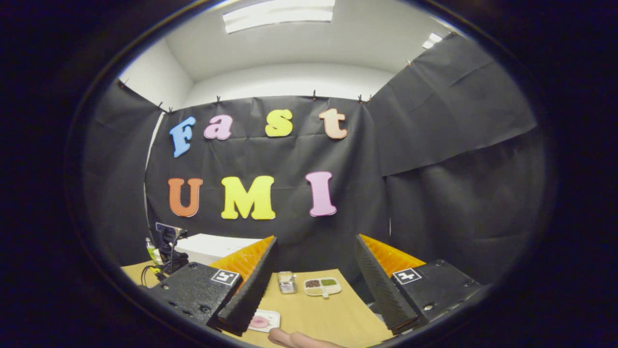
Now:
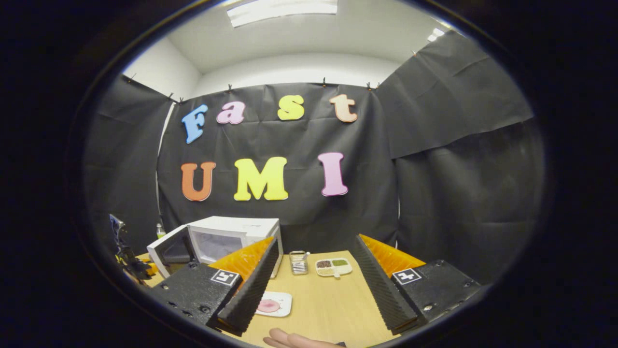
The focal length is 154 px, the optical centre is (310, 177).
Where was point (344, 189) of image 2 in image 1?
[333, 209]
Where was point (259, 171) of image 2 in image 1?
[247, 190]
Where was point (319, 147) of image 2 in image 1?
[307, 166]
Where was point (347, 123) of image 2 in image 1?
[337, 140]
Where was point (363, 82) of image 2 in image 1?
[354, 94]
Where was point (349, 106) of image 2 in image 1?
[339, 121]
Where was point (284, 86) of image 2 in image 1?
[272, 100]
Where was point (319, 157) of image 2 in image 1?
[307, 177]
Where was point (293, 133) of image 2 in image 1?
[281, 150]
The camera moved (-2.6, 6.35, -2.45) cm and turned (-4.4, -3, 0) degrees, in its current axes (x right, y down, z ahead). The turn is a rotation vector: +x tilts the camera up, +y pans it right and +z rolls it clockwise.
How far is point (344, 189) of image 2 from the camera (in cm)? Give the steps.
In image 1: (333, 209)
Lens distortion: small
Without the rotation = (333, 209) rotated by (4.4, 3, 0) degrees = (341, 197)
Disparity in y = 197 - 189 = 8 px, too small to triangulate
Depth ≈ 95.6 cm
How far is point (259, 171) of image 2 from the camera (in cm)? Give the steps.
In image 1: (247, 190)
Lens distortion: small
Without the rotation = (247, 190) rotated by (4.4, 3, 0) degrees = (256, 178)
Disparity in y = 178 - 171 = 7 px, too small to triangulate
Depth ≈ 97.5 cm
